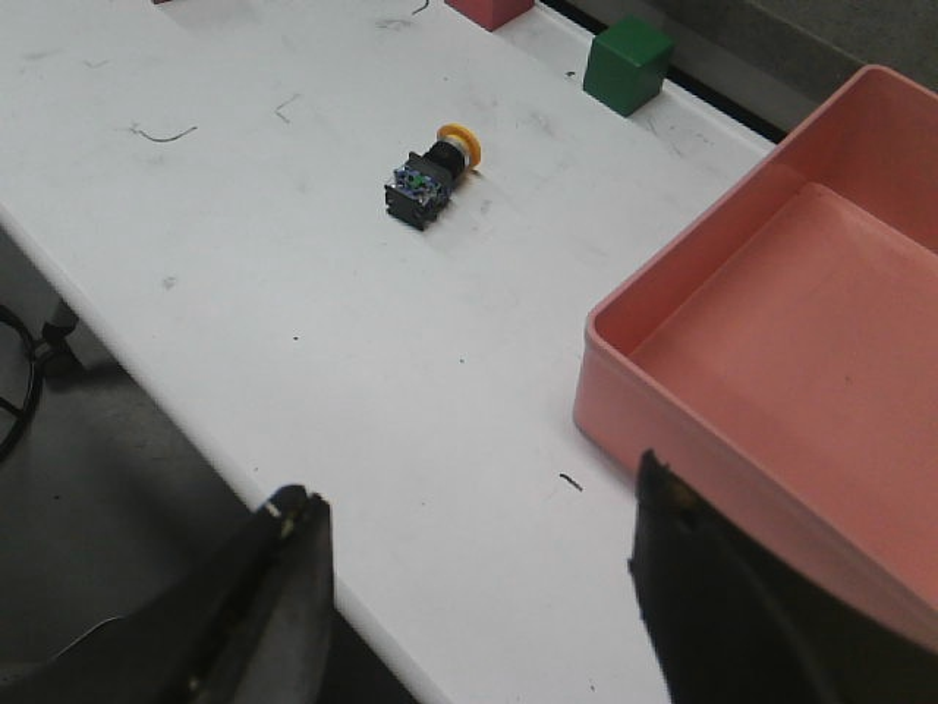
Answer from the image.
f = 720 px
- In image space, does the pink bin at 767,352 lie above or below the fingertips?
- The pink bin at 767,352 appears above the fingertips in the picture.
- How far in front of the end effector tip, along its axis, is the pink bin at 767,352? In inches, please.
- 13.4 inches forward.
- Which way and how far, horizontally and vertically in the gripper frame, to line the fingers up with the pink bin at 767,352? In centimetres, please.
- The gripper should go 19.1 centimetres right and 10.5 centimetres down.
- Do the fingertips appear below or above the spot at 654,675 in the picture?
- The fingertips appear above the spot at 654,675 in the picture.
